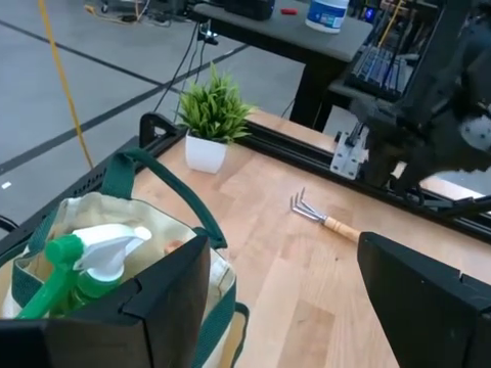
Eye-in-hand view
1. In this frame rotated by 180 degrees, is the wooden handle at pixel x=338, y=226 to the right or left of the green spray bottle at pixel x=88, y=254?
left
2. Turning the camera which way, left or right, would fail to move the green spray bottle at pixel x=88, y=254 toward the centre of the frame?
right
3. In a camera frame with z pointing forward, is the z-offset from the wooden handle at pixel x=338, y=226 to the green spray bottle at pixel x=88, y=254 positive or negative?
negative
